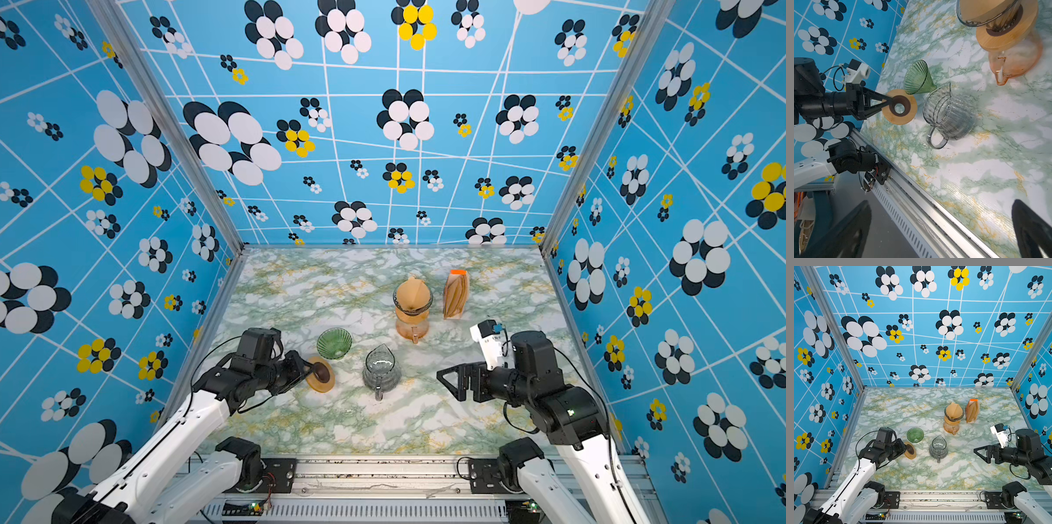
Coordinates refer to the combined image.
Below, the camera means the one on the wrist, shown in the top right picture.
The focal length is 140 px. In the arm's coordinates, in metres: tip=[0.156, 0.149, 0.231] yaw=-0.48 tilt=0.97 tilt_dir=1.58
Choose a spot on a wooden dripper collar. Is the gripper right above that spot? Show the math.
Wooden dripper collar: at (899, 119)
Going straight down, the gripper lands at: (1008, 190)
Gap right in the picture ≈ -0.251 m
Gap up in the picture ≈ 0.173 m
Picture right, in the arm's axes = (cos(yaw), sin(yaw)) = (cos(-0.48), sin(-0.48)) = (0.887, -0.462)
Picture up, in the arm's axes = (-sin(yaw), cos(yaw)) = (0.462, 0.887)
Move = gap right · picture right + gap up · picture up = -0.251 · (0.887, -0.462) + 0.173 · (0.462, 0.887) = (-0.143, 0.269) m
Goal = tip + move = (0.156, 0.149) + (-0.143, 0.269) = (0.013, 0.418) m
Distance to move = √((-0.143)² + 0.269²) = 0.305 m
Lined up (within 0.02 m)? 0.305 ≥ 0.02, so no
